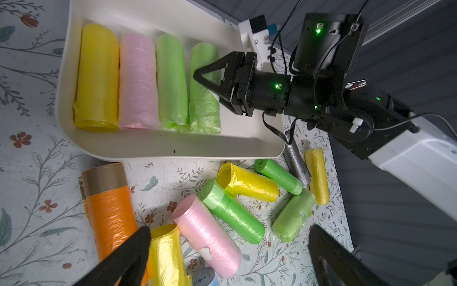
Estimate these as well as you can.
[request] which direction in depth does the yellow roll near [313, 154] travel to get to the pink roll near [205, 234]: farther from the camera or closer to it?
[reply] Closer.
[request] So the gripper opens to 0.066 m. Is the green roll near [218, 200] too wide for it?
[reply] No.
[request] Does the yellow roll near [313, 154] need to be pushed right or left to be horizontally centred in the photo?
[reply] Left.
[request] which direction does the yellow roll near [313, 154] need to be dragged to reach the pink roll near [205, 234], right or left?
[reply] Left.
